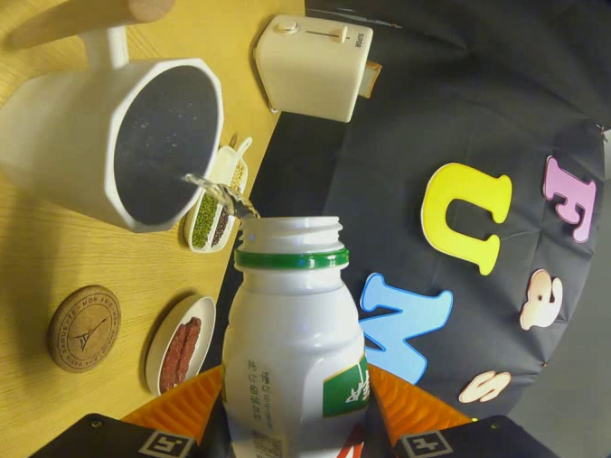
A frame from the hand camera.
1. Compute the depth of the cream toaster near (313,66) in camera coordinates.
34.8 cm
2. Could you check which is nearer to the camera, the round cork coaster near (83,330) or the white plastic bottle near (294,365)?
The white plastic bottle
3. distance the spot at (372,312) and the round cork coaster near (83,330)
69.5 cm
4. distance from camera to the spot at (372,312)?
74.5 cm
5. Which is the far one, the white cup near (95,139) or the spot at (359,353)?
The spot at (359,353)
6. How much distance separates the camera from the spot at (523,256)?
76.3 cm
7. Where along the depth axis is the spot at (418,239), counting from the camera?
75.2 cm
8. What is the depth value of the spot at (417,399)?
9.3 cm
